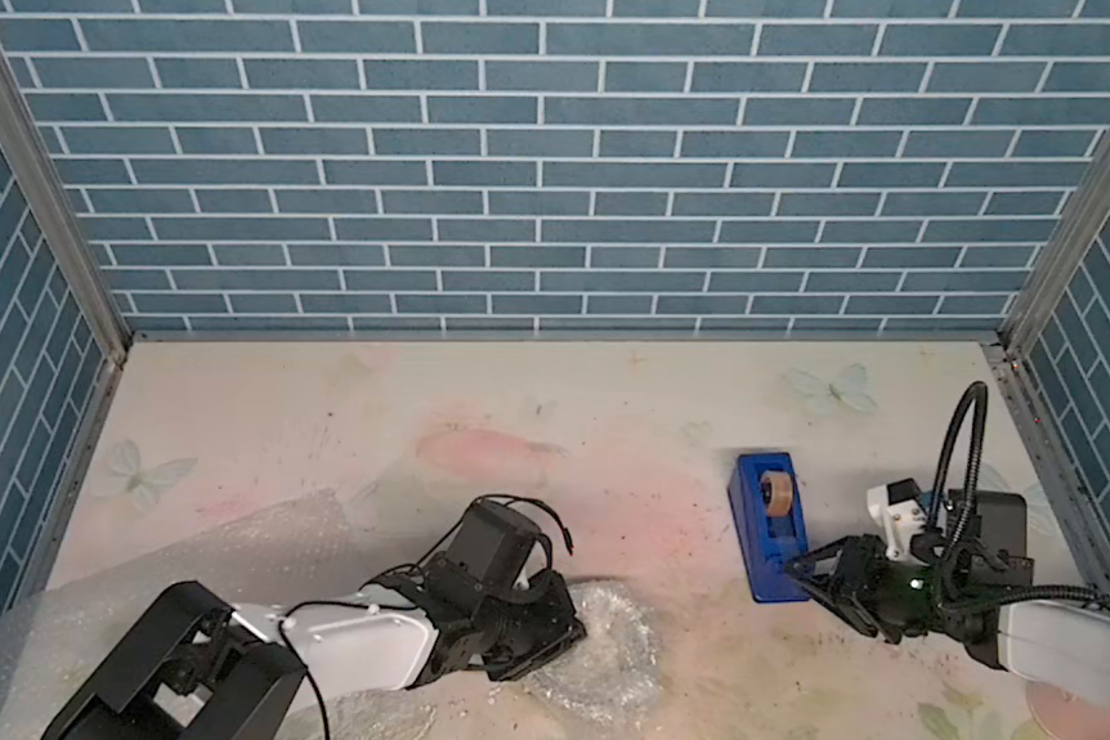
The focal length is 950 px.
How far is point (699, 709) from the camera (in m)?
0.92
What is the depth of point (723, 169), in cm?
108.2
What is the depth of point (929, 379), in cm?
121.6
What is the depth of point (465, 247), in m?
1.17
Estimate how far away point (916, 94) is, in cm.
100.8
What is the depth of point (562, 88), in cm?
100.0
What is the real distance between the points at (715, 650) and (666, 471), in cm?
22.3
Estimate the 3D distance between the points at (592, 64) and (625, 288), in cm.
31.6
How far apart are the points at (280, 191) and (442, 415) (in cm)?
32.3
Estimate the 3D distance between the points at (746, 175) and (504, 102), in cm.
29.1
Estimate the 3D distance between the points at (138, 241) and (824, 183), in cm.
82.4
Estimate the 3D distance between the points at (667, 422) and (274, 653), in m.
0.72
